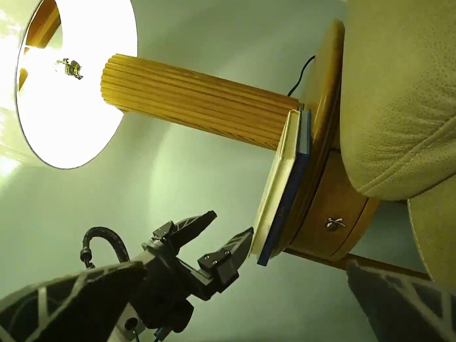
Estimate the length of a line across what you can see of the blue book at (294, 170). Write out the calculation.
True span ~ 23.1 cm
Endpoints: (266, 264), (311, 114)
Span in the image = sqrt((311 - 266)**2 + (264 - 114)**2) = 157 px
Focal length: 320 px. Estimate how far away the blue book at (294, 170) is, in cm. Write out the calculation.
Depth = focal length * true span / span in the image = 320 * 23.1 / 157 = 47.1 cm
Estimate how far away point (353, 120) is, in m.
0.232
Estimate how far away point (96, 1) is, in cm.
74.9
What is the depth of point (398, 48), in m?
0.166
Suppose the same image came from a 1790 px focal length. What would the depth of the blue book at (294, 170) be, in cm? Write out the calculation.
Depth = focal length * true span / span in the image = 1790 * 23.1 / 157 = 263.4 cm
